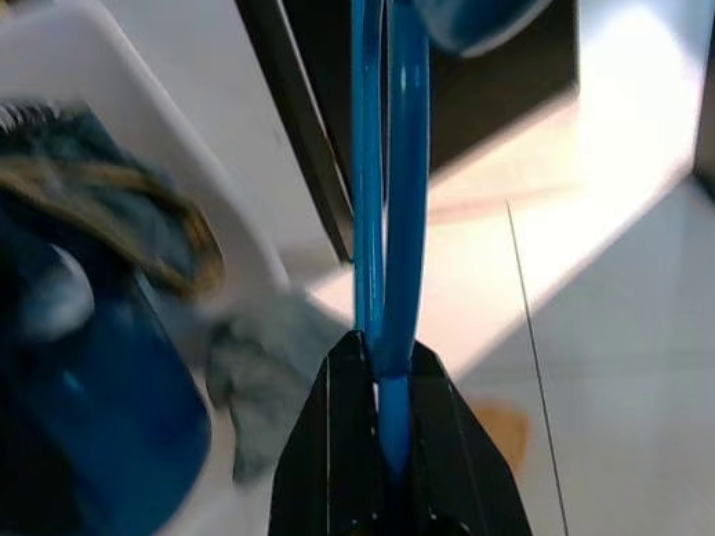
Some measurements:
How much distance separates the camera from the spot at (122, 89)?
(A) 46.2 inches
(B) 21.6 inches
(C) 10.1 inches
(B) 21.6 inches
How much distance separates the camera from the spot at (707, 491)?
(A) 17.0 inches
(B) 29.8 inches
(B) 29.8 inches
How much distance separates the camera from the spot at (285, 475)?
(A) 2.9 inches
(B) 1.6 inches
(A) 2.9 inches
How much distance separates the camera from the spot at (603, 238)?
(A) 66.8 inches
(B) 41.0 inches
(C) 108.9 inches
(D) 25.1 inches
(B) 41.0 inches
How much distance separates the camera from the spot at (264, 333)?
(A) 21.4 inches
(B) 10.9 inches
(A) 21.4 inches
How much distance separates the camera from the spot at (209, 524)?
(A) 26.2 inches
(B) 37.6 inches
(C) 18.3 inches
(C) 18.3 inches
